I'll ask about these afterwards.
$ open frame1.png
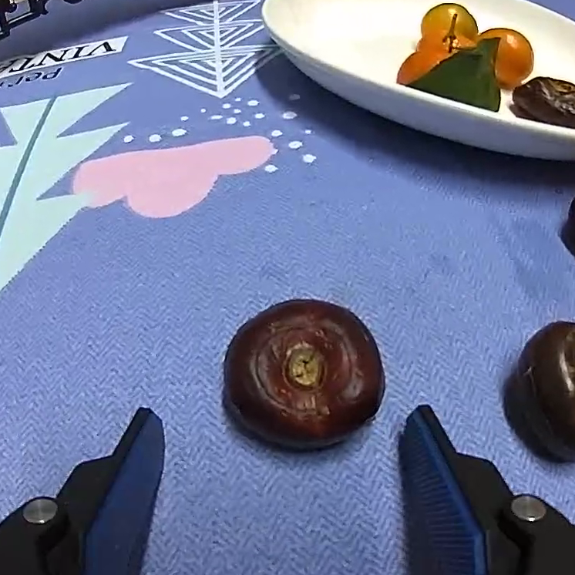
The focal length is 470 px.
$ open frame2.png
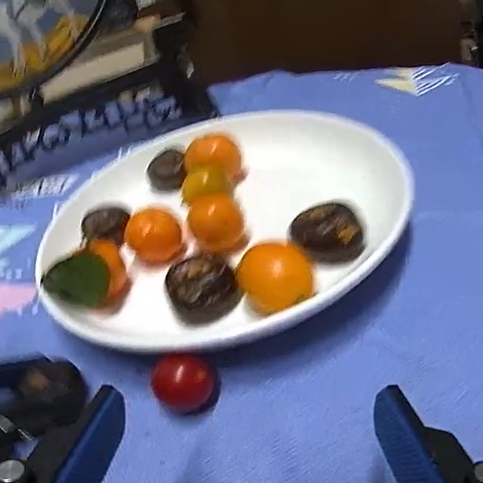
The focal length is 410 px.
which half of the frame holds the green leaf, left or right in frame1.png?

Right.

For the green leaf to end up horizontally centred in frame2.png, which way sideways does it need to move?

Right.

